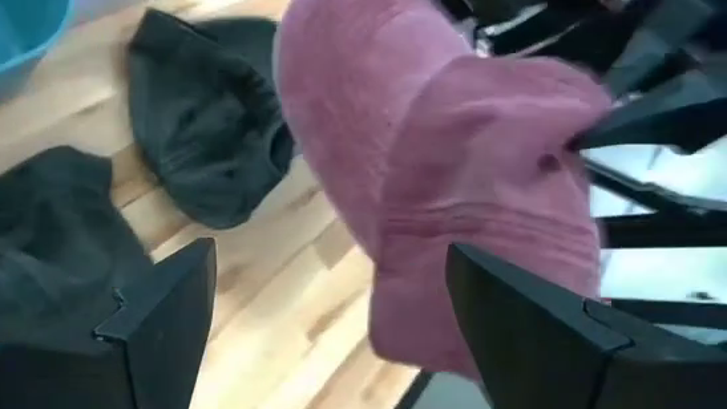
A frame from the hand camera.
The black hat near <210, 133> never gets reached by a sideways scan starting at the image centre if the scan goes which way, left or right?
right
To approach the black hat near <210, 133> from its side facing away from the gripper, should you come in from the left or right, in the camera's view?
left
